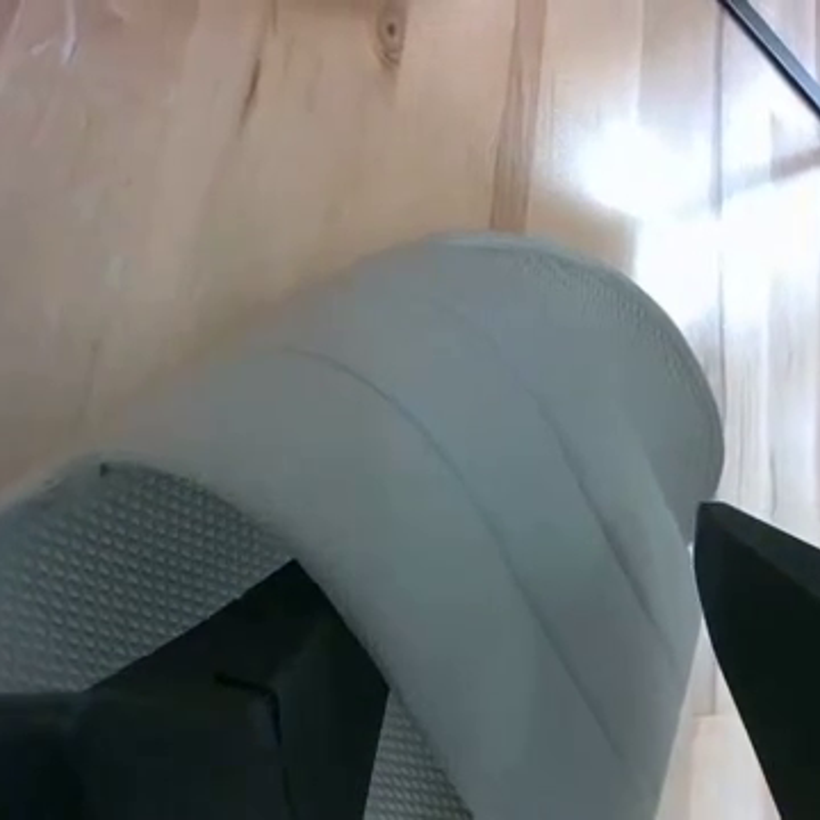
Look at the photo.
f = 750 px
1. Shift needed to aim at the wide strap @ [502, 456], excluding any forward motion in inches? Format: JSON Use signs: + is right and up.
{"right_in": -0.4, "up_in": 0.1}
2. The wide strap @ [502, 456]: how far in front of the fingers, along the direction the hand points in inches? Format: JSON
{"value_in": 0.8}
